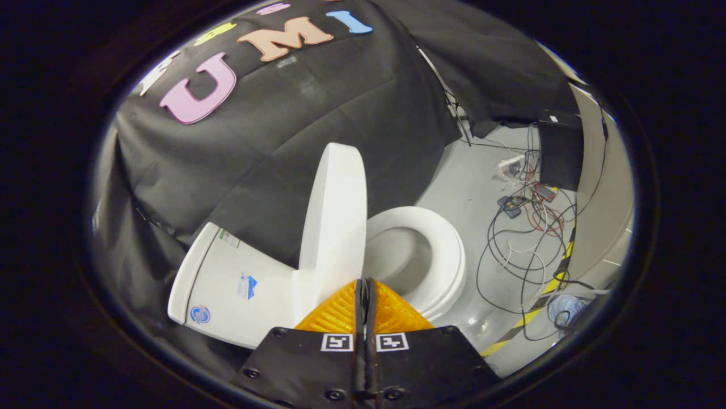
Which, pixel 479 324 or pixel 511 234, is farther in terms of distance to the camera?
pixel 511 234

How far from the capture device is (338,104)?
567 millimetres

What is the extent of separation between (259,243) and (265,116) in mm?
526

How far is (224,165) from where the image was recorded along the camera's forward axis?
47.0cm

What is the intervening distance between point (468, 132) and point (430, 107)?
576 mm

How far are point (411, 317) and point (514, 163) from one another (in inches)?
36.62

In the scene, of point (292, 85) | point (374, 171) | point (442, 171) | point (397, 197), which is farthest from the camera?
point (442, 171)

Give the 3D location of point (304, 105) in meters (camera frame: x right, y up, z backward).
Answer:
(-0.216, 0.420, -0.519)

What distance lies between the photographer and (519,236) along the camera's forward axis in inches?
20.09

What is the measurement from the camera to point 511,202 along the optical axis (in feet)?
1.999

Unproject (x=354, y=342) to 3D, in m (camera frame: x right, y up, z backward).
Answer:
(-0.006, -0.066, -0.062)

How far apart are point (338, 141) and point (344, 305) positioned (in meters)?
0.641

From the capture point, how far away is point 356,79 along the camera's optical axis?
55.1cm

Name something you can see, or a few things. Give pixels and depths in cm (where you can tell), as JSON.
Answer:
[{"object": "tank", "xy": [227, 284]}, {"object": "black cloth wall", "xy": [272, 130], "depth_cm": 50.6}, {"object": "yellow-black striped tape", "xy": [539, 295]}, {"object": "toilet seat", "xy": [448, 250]}, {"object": "black box", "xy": [560, 147]}, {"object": "toilet lid", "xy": [335, 219], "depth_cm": 14.5}]

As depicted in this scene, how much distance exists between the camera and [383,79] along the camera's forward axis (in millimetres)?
595

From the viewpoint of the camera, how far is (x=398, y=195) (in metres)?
0.857

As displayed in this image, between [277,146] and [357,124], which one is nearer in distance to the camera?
[277,146]

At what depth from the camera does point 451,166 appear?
1.000m
